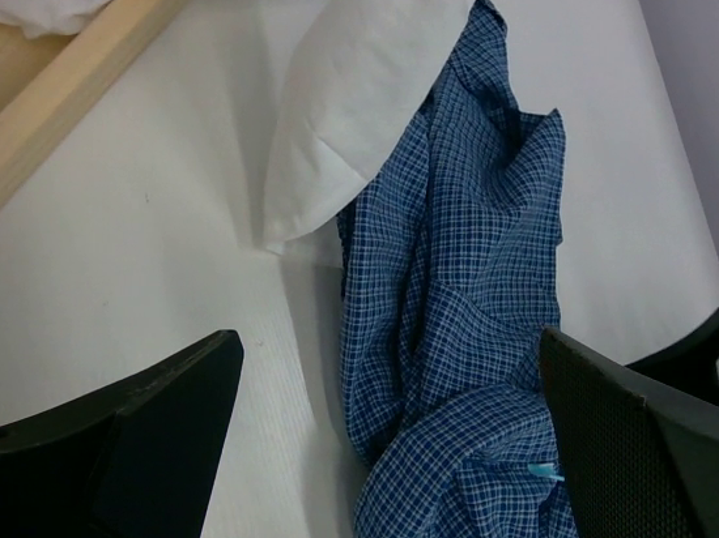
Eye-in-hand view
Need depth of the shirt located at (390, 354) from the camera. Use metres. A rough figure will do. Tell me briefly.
About 0.36 m from the camera.
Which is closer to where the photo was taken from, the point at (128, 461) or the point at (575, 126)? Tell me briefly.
That would be the point at (128, 461).
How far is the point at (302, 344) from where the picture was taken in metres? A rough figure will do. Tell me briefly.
Estimated at 0.36 m.
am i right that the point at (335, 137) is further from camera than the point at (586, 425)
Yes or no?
yes
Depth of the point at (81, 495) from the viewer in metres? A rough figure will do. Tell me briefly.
The point at (81, 495) sits about 0.08 m away.
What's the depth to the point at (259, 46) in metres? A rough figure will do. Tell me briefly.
About 0.39 m.
